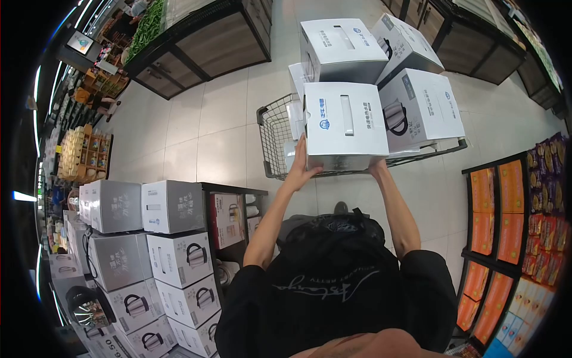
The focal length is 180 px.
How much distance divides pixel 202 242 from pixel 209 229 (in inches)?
3.39

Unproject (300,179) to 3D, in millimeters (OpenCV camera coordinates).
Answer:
(9, -3, 501)

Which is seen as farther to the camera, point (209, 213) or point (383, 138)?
point (209, 213)

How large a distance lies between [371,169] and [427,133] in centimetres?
20.6

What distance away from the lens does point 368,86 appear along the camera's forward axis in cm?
38.8

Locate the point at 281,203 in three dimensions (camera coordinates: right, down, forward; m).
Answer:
(-0.040, 0.061, 0.484)

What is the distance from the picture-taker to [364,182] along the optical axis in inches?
50.78

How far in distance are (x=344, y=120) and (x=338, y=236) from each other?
0.282m

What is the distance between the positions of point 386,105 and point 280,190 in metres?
0.398

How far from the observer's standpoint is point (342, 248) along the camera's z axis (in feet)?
1.286

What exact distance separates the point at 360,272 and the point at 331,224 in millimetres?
209

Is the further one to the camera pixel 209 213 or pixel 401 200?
pixel 209 213

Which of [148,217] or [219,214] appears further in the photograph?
[219,214]

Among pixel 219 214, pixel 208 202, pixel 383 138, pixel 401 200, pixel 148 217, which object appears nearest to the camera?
pixel 383 138

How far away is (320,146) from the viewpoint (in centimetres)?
37.6

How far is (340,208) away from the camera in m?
1.421

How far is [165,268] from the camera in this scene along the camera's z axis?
0.488 metres

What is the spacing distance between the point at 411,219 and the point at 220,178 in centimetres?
168.1

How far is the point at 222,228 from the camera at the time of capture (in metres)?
0.847

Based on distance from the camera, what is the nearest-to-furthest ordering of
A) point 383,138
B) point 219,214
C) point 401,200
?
point 383,138 → point 401,200 → point 219,214

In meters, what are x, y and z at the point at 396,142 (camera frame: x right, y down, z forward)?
(0.333, -0.127, 0.540)

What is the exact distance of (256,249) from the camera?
1.398 feet

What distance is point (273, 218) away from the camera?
470 millimetres
